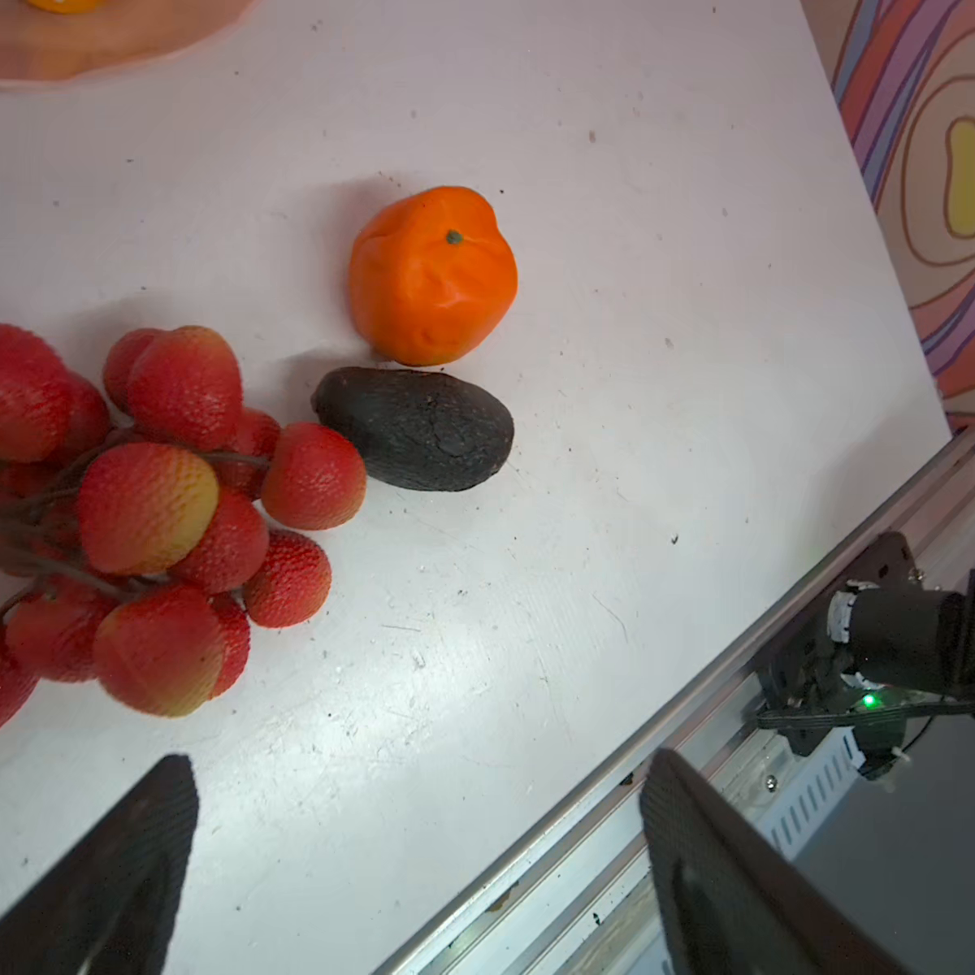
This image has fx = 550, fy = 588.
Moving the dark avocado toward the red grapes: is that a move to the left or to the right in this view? left
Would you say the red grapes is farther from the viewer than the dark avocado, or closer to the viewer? closer
